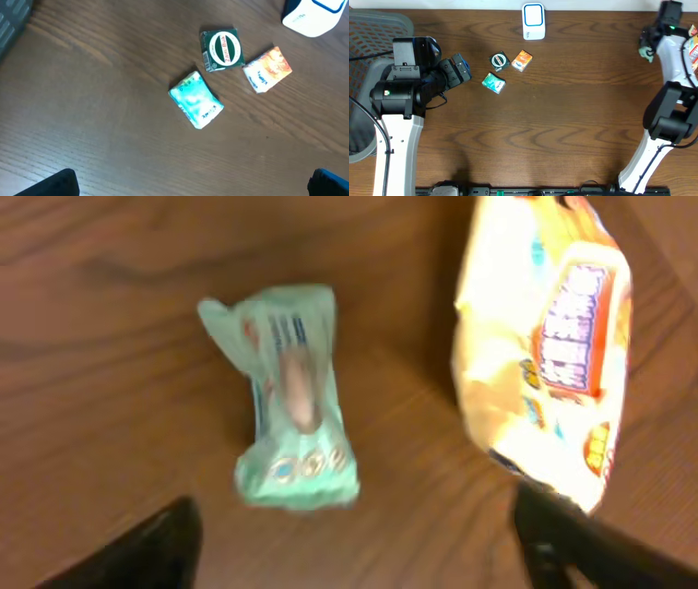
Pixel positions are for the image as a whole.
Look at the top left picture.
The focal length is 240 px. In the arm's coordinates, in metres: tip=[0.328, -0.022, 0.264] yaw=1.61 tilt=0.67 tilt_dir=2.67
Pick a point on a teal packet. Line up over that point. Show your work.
Teal packet: pixel (196, 99)
Spot straight below the gripper: (122, 140)
Offset right in the image ~ 0.102 m
Offset up in the image ~ 0.063 m
Image right, in the arm's axes = (cos(yaw), sin(yaw)) = (cos(1.61), sin(1.61)) = (-0.039, 0.999)
Image up, in the arm's axes = (-sin(yaw), cos(yaw)) = (-0.999, -0.039)
Move = offset right * image right + offset up * image up = 0.102 * (-0.039, 0.999) + 0.063 * (-0.999, -0.039) = (-0.067, 0.099) m
Goal = tip + move = (0.328, -0.022) + (-0.067, 0.099) = (0.261, 0.077) m
Length of the move = sqrt((-0.067)**2 + 0.099**2) = 0.120 m
Already lined up (within 0.02 m)? 0.120 >= 0.02, so no
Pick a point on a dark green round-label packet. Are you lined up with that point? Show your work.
Dark green round-label packet: pixel (221, 49)
Spot straight below the gripper: (122, 140)
Offset right in the image ~ 0.145 m
Offset up in the image ~ 0.146 m
Image right, in the arm's axes = (cos(yaw), sin(yaw)) = (cos(1.61), sin(1.61)) = (-0.039, 0.999)
Image up, in the arm's axes = (-sin(yaw), cos(yaw)) = (-0.999, -0.039)
Move = offset right * image right + offset up * image up = 0.145 * (-0.039, 0.999) + 0.146 * (-0.999, -0.039) = (-0.152, 0.139) m
Goal = tip + move = (0.328, -0.022) + (-0.152, 0.139) = (0.176, 0.117) m
Length of the move = sqrt((-0.152)**2 + 0.139**2) = 0.206 m
Lined up (within 0.02 m)? 0.206 >= 0.02, so no
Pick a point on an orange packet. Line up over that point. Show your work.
Orange packet: pixel (267, 69)
Spot straight below the gripper: (122, 140)
Offset right in the image ~ 0.233 m
Offset up in the image ~ 0.121 m
Image right, in the arm's axes = (cos(yaw), sin(yaw)) = (cos(1.61), sin(1.61)) = (-0.039, 0.999)
Image up, in the arm's axes = (-sin(yaw), cos(yaw)) = (-0.999, -0.039)
Move = offset right * image right + offset up * image up = 0.233 * (-0.039, 0.999) + 0.121 * (-0.999, -0.039) = (-0.130, 0.228) m
Goal = tip + move = (0.328, -0.022) + (-0.130, 0.228) = (0.198, 0.206) m
Length of the move = sqrt((-0.130)**2 + 0.228**2) = 0.262 m
Already lined up (within 0.02 m)? 0.262 >= 0.02, so no
